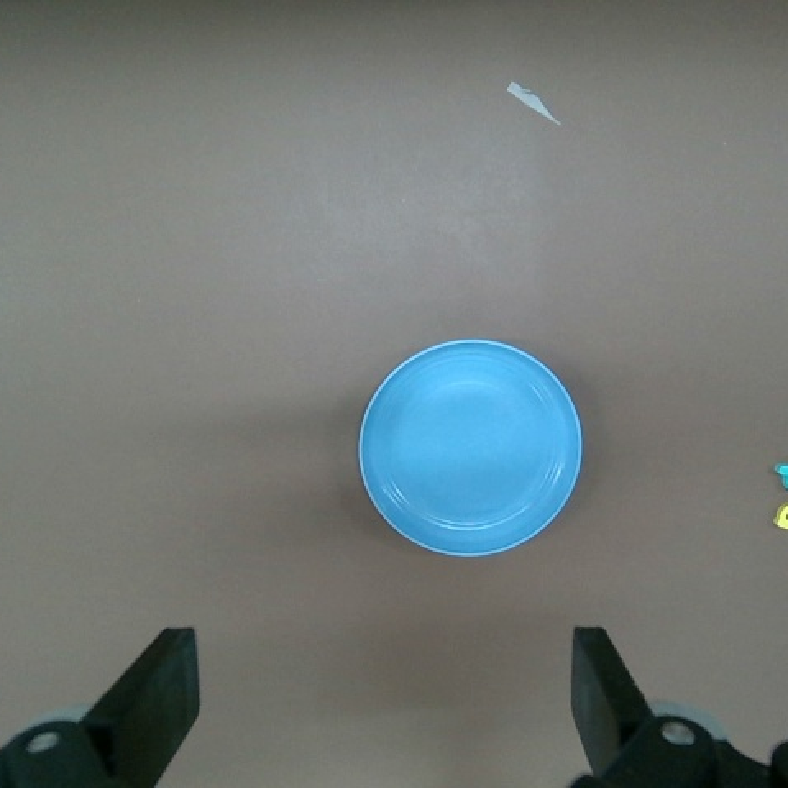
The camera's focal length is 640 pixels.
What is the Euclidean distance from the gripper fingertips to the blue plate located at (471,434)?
0.419 metres.
